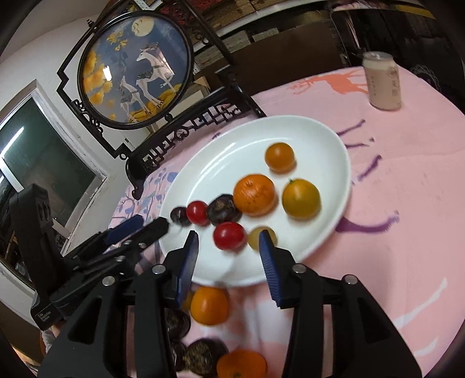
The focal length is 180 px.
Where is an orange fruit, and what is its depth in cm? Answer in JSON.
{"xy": [254, 194], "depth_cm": 17.6}
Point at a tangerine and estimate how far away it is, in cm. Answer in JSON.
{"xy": [280, 159], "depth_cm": 20.1}
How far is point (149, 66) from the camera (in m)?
0.303
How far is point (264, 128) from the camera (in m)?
0.276
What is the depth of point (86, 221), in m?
0.947
